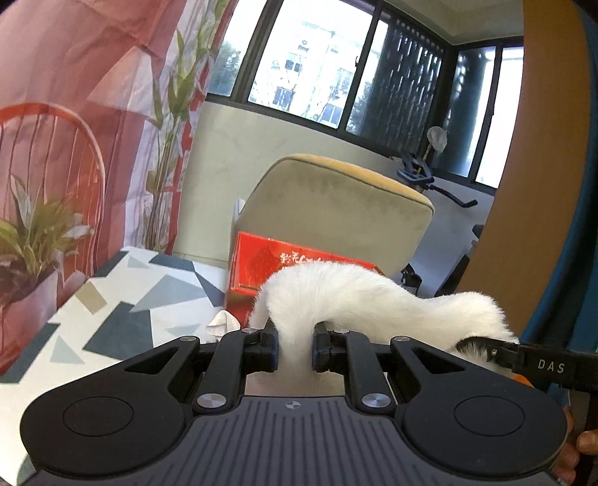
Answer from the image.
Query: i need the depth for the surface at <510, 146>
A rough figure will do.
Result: ~66cm
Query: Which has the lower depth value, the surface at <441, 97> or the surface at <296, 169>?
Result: the surface at <296, 169>
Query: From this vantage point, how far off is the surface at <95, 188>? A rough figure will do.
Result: ~41cm
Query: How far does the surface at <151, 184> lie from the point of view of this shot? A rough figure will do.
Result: ~67cm
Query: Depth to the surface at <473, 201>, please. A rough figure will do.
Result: ~135cm
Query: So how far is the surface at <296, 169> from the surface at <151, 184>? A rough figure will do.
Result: ~41cm
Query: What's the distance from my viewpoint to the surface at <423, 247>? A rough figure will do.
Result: ~146cm
